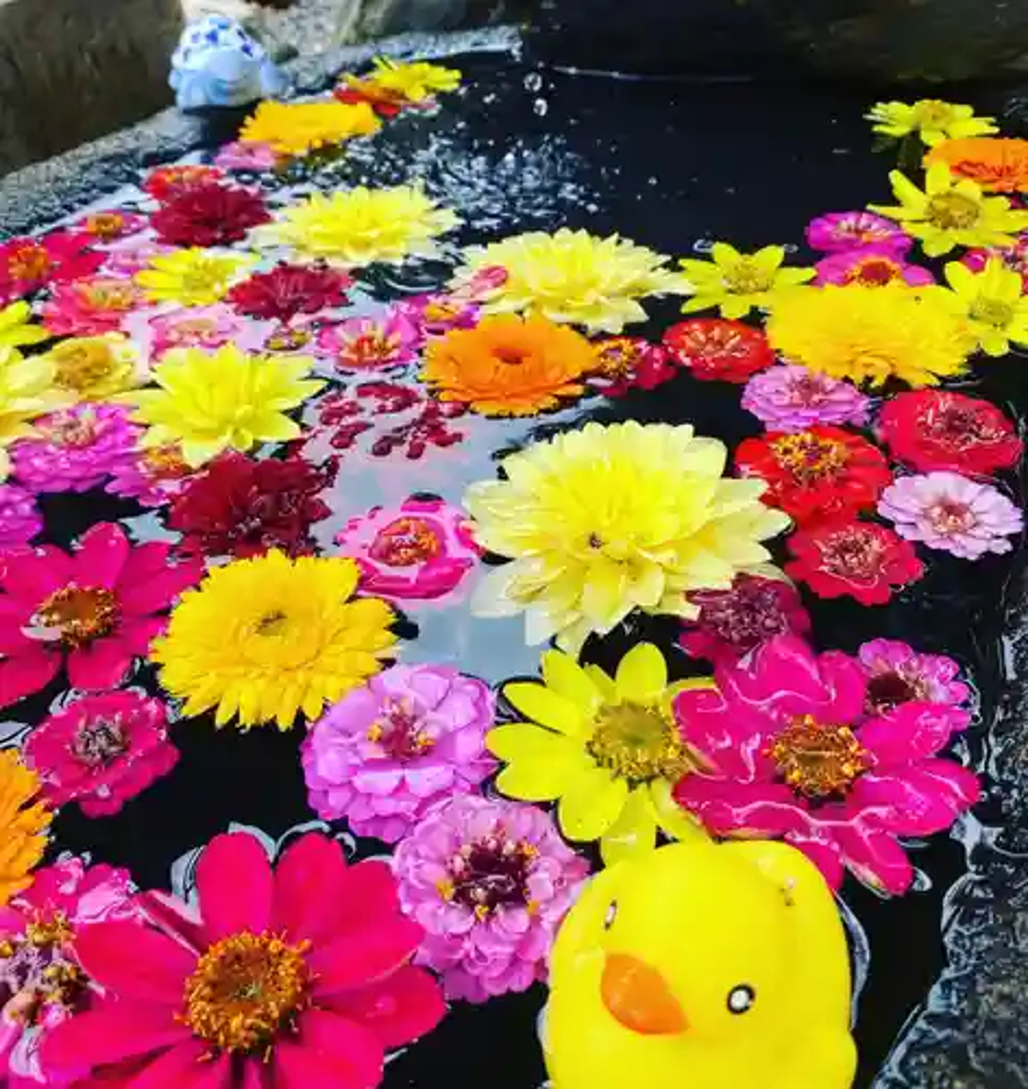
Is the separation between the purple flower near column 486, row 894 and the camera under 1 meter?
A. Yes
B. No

A

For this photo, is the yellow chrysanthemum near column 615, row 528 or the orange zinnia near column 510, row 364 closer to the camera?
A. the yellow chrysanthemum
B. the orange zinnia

A

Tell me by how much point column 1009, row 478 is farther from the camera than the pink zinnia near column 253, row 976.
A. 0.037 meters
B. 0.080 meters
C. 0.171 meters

C

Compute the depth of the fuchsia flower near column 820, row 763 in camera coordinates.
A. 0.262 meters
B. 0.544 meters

B

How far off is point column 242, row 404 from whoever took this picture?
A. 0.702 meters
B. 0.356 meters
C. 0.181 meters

A

